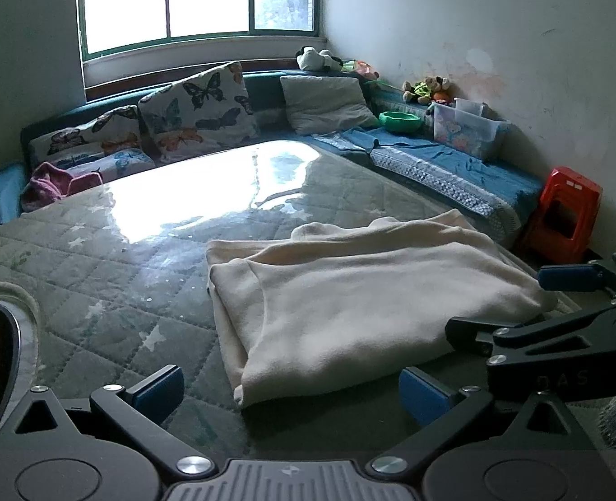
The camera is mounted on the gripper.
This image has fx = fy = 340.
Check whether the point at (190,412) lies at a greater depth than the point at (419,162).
no
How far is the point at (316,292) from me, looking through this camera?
22.8 cm
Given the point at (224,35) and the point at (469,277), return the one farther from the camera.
the point at (224,35)
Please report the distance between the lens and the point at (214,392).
17.9 cm
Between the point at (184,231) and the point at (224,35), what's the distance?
255.7 cm
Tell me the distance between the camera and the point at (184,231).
33.3 cm
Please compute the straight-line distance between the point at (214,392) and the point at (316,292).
9.5 cm
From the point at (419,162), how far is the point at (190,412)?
149.4 cm
